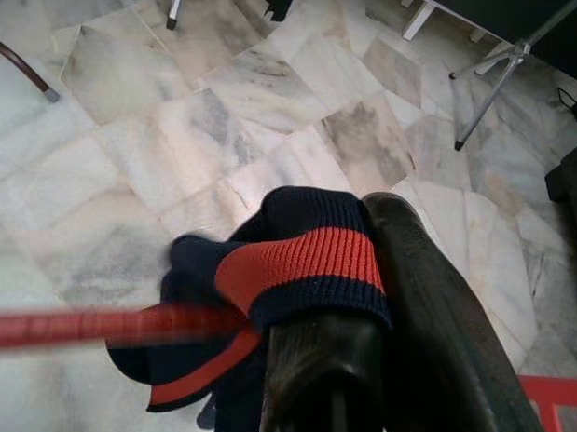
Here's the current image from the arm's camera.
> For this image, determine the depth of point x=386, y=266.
6.2 centimetres.
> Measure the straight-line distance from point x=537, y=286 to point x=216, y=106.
118.5 centimetres.
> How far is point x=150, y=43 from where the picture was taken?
108.6 centimetres.
